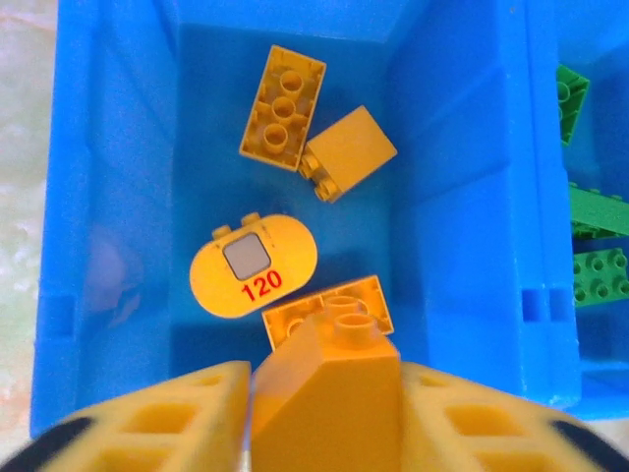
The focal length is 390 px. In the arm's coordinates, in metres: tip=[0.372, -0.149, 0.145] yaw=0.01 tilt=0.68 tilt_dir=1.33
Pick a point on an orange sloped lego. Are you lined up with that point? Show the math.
Orange sloped lego: pixel (329, 399)
Going straight down, the gripper lands at: (318, 356)
Gap right in the picture ~ -0.002 m
Gap up in the picture ~ -0.006 m
Picture right, in the arm's axes = (cos(yaw), sin(yaw)) = (cos(0.01), sin(0.01)) = (1.000, 0.010)
Picture up, in the arm's axes = (-sin(yaw), cos(yaw)) = (-0.010, 1.000)
Move = gap right * picture right + gap up * picture up = -0.002 * (1.000, 0.010) + (-0.006) * (-0.010, 1.000) = (-0.002, -0.006) m
Target = tip + move = (0.372, -0.149) + (-0.002, -0.006) = (0.370, -0.155) m
Distance to move = sqrt((-0.002)**2 + (-0.006)**2) = 0.006 m
Lined up (within 0.02 m)? 0.006 < 0.02, so yes
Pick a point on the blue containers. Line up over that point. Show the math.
Blue containers: pixel (108, 197)
Going straight down, the gripper lands at: (318, 356)
Gap right in the picture ~ -0.064 m
Gap up in the picture ~ 0.045 m
Picture right, in the arm's axes = (cos(yaw), sin(yaw)) = (cos(0.01), sin(0.01)) = (1.000, 0.010)
Picture up, in the arm's axes = (-sin(yaw), cos(yaw)) = (-0.010, 1.000)
Move = gap right * picture right + gap up * picture up = -0.064 * (1.000, 0.010) + 0.045 * (-0.010, 1.000) = (-0.064, 0.044) m
Target = tip + move = (0.372, -0.149) + (-0.064, 0.044) = (0.308, -0.105) m
Distance to move = sqrt((-0.064)**2 + 0.044**2) = 0.078 m
Lined up before the move (within 0.02 m)? 0.078 >= 0.02, so no
